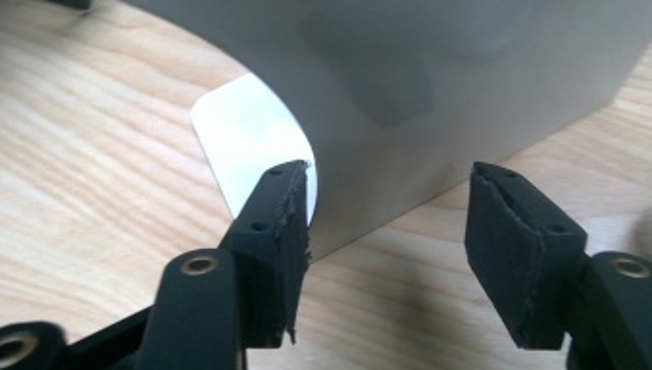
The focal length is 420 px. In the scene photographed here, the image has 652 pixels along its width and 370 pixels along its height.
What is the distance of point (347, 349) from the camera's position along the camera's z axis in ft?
0.39

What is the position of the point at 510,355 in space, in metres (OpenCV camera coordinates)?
(0.051, 0.047, 0.111)

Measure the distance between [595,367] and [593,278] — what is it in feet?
0.04

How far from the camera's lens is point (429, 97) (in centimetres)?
9.9

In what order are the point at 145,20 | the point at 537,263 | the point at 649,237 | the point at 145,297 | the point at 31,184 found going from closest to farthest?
the point at 537,263 < the point at 649,237 < the point at 145,297 < the point at 31,184 < the point at 145,20

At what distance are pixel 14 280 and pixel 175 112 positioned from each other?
81mm

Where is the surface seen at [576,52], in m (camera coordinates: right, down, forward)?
(0.070, -0.037, 0.111)

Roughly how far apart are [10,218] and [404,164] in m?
0.15

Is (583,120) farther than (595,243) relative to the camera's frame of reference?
Yes

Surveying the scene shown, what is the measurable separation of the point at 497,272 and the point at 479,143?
0.04 metres

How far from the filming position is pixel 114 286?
0.469ft

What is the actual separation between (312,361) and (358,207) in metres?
0.05

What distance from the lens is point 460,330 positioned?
4.59 inches

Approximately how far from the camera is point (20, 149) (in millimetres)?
181

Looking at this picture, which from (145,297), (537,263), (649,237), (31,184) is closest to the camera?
(537,263)

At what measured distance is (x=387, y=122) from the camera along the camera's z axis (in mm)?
99

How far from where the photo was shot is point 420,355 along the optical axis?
11.6 cm

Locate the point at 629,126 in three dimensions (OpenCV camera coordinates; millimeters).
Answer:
(105, -20, 136)

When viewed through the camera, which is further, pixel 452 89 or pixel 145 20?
pixel 145 20

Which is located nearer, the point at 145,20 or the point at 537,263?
the point at 537,263

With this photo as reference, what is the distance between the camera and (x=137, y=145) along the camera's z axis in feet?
0.56

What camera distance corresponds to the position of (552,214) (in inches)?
2.85
